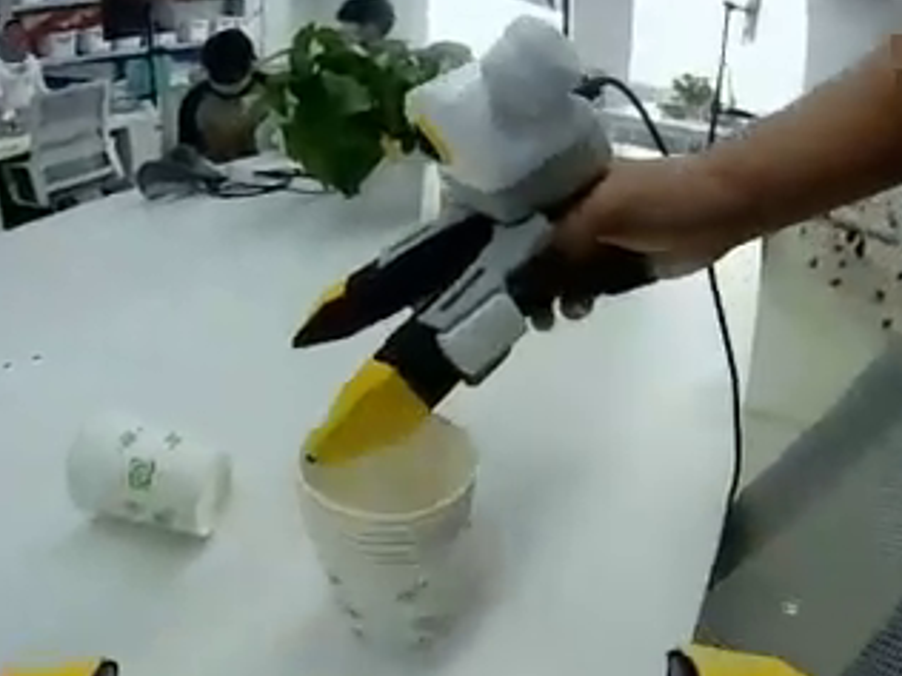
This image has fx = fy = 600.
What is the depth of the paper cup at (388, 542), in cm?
25.6
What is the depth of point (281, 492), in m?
0.387
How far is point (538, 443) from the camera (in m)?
0.432
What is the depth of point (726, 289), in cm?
71.5
